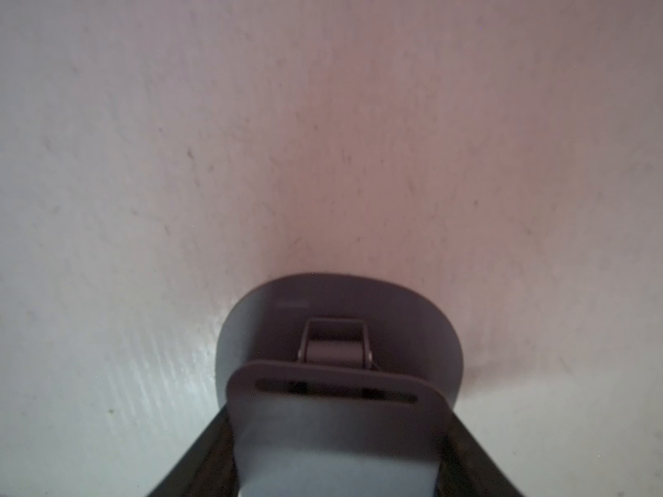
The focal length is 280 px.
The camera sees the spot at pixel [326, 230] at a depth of 0.083 m.
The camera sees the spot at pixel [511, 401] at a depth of 0.102 m.
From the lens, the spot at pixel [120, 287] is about 0.092 m away.
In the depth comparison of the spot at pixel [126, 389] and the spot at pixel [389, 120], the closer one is the spot at pixel [389, 120].
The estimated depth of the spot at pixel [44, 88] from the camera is 0.074 m.
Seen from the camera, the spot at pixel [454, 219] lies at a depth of 0.081 m.
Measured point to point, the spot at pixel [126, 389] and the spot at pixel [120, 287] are 0.040 m apart.
